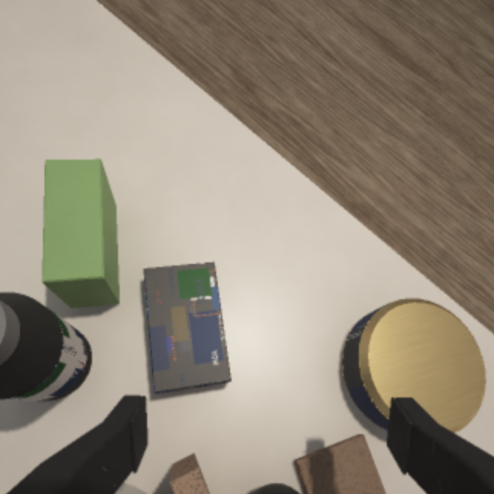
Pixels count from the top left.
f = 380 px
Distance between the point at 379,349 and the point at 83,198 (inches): 8 inches
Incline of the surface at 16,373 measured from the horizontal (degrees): 64°
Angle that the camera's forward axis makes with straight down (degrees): 25°
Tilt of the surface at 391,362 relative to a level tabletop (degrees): 0°
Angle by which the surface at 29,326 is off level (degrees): 64°
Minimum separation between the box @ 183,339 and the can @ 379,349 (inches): 3 inches
